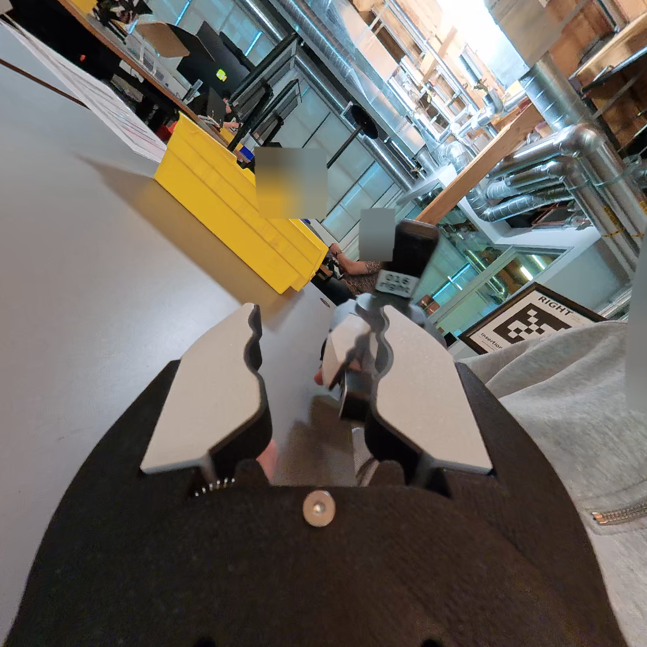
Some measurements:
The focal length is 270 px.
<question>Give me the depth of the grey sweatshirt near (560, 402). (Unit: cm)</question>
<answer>27.4cm</answer>
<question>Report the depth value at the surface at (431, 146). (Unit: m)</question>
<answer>4.210m</answer>
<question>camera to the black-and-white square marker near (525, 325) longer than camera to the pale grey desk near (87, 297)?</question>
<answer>yes</answer>
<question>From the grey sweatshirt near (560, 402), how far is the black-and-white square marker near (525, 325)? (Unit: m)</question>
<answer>0.675m</answer>
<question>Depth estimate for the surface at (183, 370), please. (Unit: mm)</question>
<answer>86mm</answer>
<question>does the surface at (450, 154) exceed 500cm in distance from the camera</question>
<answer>no</answer>
